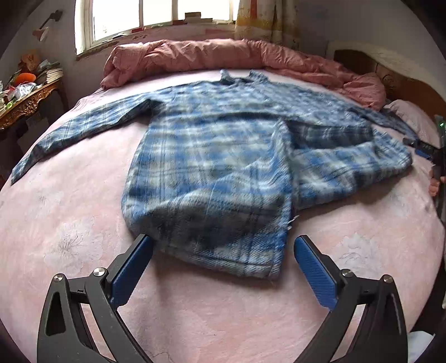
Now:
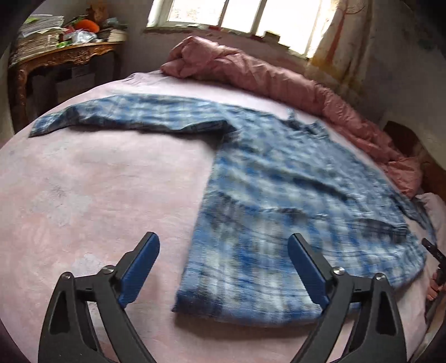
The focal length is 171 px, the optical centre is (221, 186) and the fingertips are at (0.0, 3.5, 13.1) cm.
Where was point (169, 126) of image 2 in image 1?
[110, 124]
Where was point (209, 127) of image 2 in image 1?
[139, 109]
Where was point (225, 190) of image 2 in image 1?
[150, 144]
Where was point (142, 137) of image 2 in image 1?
[90, 140]
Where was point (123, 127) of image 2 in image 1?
[77, 140]
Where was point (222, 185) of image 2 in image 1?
[149, 142]
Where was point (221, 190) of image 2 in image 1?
[147, 145]
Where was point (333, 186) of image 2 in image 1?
[267, 111]
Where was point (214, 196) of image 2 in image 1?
[141, 151]
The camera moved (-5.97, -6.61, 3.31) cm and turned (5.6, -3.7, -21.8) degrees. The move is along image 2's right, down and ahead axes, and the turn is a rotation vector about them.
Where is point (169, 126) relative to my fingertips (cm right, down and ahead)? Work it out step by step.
Same point in image 1: (110, 124)
Lens distortion: too large to triangulate
Estimated depth ≈ 25.9 cm
Right of the camera ≈ -8.5 cm
Down from the camera ≈ -9.8 cm
Offset = (right, down, depth) - fingertips = (-8.5, -9.8, 25.9) - (0.0, 3.5, 13.1) = (-8.5, -13.3, 12.8) cm
Would closing now pinch that exact spot? no
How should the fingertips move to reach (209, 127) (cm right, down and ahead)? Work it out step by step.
Same point in image 1: (139, 109)
Lens distortion: too large to triangulate
Estimated depth ≈ 26.6 cm
Right of the camera ≈ -1.8 cm
Down from the camera ≈ -9.7 cm
Offset = (right, down, depth) - fingertips = (-1.8, -9.7, 26.6) - (0.0, 3.5, 13.1) = (-1.8, -13.2, 13.5) cm
Would closing now pinch that exact spot? no
